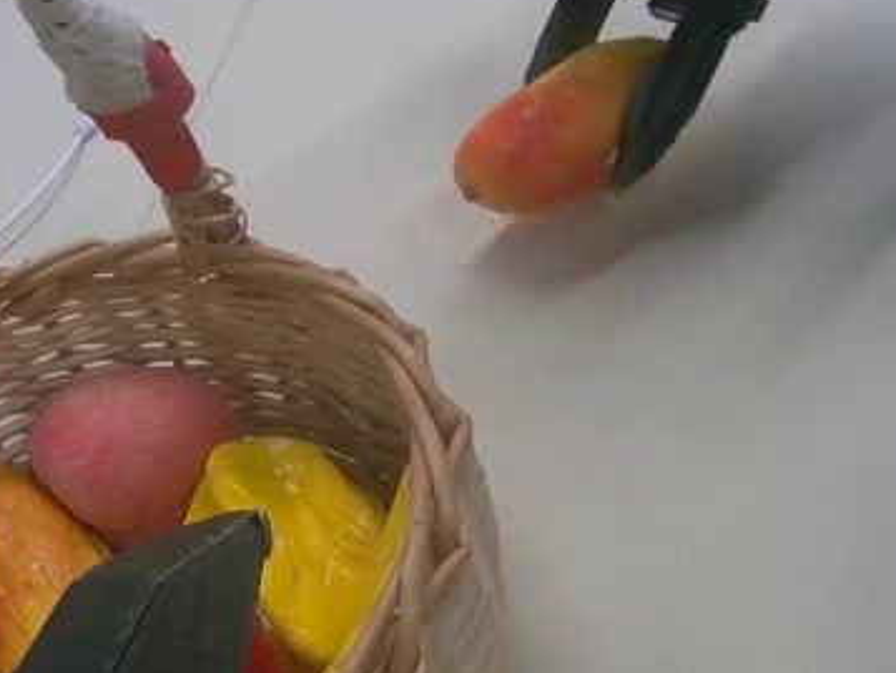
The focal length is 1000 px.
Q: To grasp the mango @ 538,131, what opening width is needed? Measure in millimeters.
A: Close to 46 mm.
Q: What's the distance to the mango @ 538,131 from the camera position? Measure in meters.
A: Close to 0.358 m.
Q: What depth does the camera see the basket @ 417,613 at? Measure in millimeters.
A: 176 mm or so.
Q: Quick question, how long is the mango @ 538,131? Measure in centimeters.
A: Estimated 7.3 cm.
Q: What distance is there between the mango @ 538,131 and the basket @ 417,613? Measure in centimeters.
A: Estimated: 23.6 cm.
